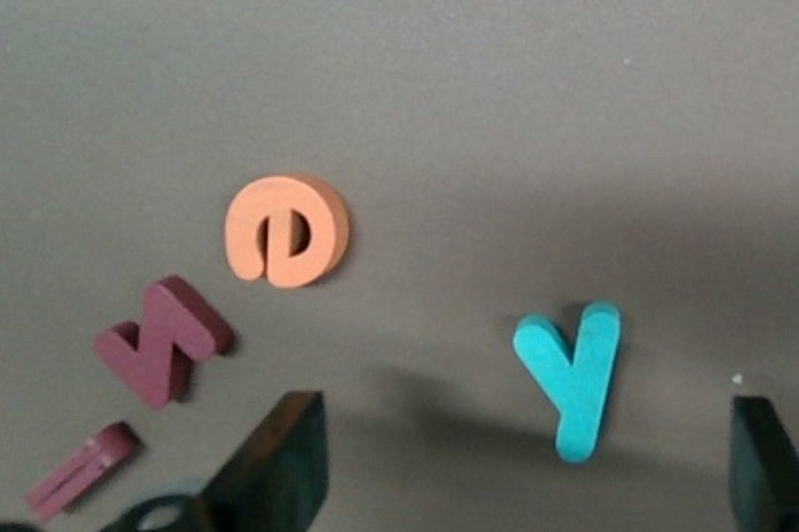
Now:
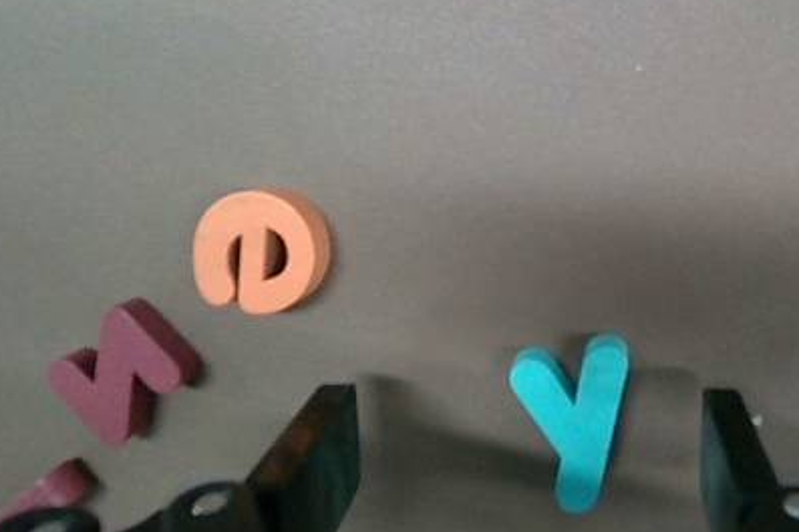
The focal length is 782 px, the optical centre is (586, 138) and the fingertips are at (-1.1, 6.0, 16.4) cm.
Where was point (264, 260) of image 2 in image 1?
[290, 239]
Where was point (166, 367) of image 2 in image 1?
[202, 337]
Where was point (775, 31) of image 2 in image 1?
[750, 26]
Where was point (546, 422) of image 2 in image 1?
[546, 381]
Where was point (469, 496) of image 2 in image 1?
[477, 451]
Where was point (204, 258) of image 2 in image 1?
[235, 238]
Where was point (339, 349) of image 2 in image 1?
[356, 320]
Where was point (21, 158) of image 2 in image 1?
[65, 149]
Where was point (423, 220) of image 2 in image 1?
[433, 201]
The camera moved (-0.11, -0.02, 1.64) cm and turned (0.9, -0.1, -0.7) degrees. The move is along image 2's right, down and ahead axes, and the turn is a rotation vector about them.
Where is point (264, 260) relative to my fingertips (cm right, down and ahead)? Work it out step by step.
Same point in image 1: (290, 239)
Lens distortion: small
Corrected for the turn = (290, 239) rotated by (-0.9, 0.1, 0.7) degrees = (290, 248)
Shift in x = 290 - 264 = 26 px
Pixels from centre = 290 - 586 = -296 px
Depth = (focal length · move right - pixels from centre · move ahead) / shift = (782 · (-0.11) - (-296) · 1.64) / 26 = (-86.02 - (-485.44)) / 26 = 399.42 / 26 = 15.4 cm
Right of the camera = (x - centre x) · depth / focal length = (264 - 586) · 15.4 / 782 = -6.3 cm
Down from the camera = (y - centre y) · depth / focal length = (260 - 138) · 15.4 / 782 = 2.4 cm
From the fingertips = (right, down, depth) - fingertips = (-6.3, 2.4, 15.4) - (-1.1, 6.0, 16.4) = (-5.2, -3.6, -1.0) cm
If I closed now, would that point be between the fingertips? no
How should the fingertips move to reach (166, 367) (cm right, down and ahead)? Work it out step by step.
Same point in image 1: (202, 337)
Lens distortion: small
Corrected for the turn = (202, 337) rotated by (-0.9, 0.1, 0.7) degrees = (200, 345)
Shift in x = 200 - 166 = 34 px
Pixels from centre = 200 - 586 = -386 px
Depth = (focal length · move right - pixels from centre · move ahead) / shift = (782 · (-0.11) - (-386) · 1.64) / 34 = (-86.02 - (-633.04)) / 34 = 547.02 / 34 = 16.1 cm
Right of the camera ≈ -8.8 cm
Down from the camera ≈ 4.8 cm
From the fingertips = (right, down, depth) - fingertips = (-8.8, 4.8, 16.1) - (-1.1, 6.0, 16.4) = (-7.7, -1.2, -0.3) cm
If I closed now, would that point be between the fingertips? no
